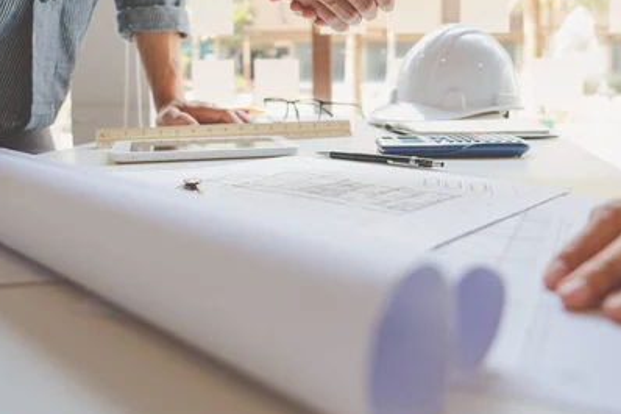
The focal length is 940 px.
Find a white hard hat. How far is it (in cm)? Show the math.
Position in the image: (453, 78)
Edges: (370, 114), (510, 61)
Size in pixels = sqrt((510 - 370)^2 + (114 - 61)^2) = 150 px
Physical size: about 20.3 cm
Distance from the camera = focal length * physical size / size in pixels = 940 * 20.3 / 150 = 127.2 cm
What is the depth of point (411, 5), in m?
1.74
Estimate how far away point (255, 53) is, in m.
1.85
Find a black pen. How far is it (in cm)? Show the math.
Position in the image: (384, 160)
Edges: (319, 153), (443, 164)
Size in pixels = sqrt((443 - 319)^2 + (164 - 153)^2) = 124 px
Physical size: about 12.0 cm
Distance from the camera = focal length * physical size / size in pixels = 940 * 12.0 / 124 = 91.0 cm
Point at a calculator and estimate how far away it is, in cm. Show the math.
Position in the image: (454, 146)
Edges: (376, 144), (528, 146)
Size in pixels = sqrt((528 - 376)^2 + (146 - 144)^2) = 152 px
Physical size: about 15.4 cm
Distance from the camera = focal length * physical size / size in pixels = 940 * 15.4 / 152 = 95.2 cm
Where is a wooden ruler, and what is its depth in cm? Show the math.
Position in the image: (228, 132)
Edges: (97, 135), (350, 128)
Size in pixels = sqrt((350 - 97)^2 + (135 - 128)^2) = 253 px
Physical size: about 30.5 cm
Distance from the camera = focal length * physical size / size in pixels = 940 * 30.5 / 253 = 113.3 cm
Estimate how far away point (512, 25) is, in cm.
172.7
